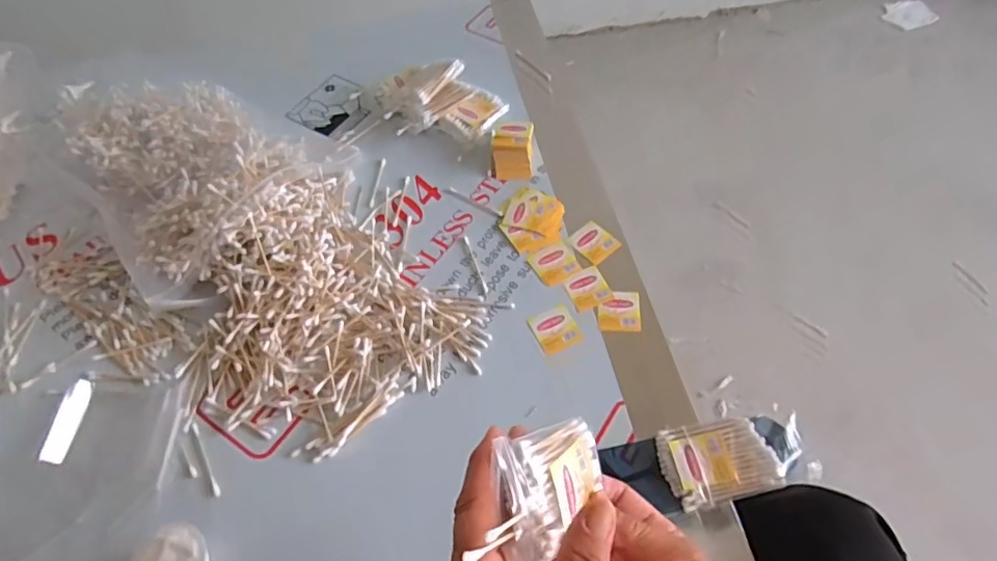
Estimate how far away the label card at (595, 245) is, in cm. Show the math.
Endpoints: (577, 229), (609, 256)
True span ≈ 4.3 cm
Span in pixels = √((609 − 577)² + (256 − 229)²) = 42 px
Focal length ≈ 590 px
Depth = focal length × true span / span in pixels = 590 × 4.3 / 42 = 60.4 cm
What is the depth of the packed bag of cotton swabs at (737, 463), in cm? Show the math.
Endpoints: (661, 473), (801, 446)
True span ≈ 11.5 cm
Span in pixels = √((801 − 661)² + (473 − 446)²) = 143 px
Depth = focal length × true span / span in pixels = 590 × 11.5 / 143 = 47.4 cm
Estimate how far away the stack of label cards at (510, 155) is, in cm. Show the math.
Endpoints: (512, 122), (512, 180)
True span ≈ 6.5 cm
Span in pixels = 180 − 122 = 58 px
Depth = focal length × true span / span in pixels = 590 × 6.5 / 58 = 66.1 cm
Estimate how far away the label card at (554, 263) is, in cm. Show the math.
Endpoints: (536, 274), (575, 253)
True span ≈ 4.4 cm
Span in pixels = √((575 − 536)² + (274 − 253)²) = 44 px
Depth = focal length × true span / span in pixels = 590 × 4.4 / 44 = 59.0 cm
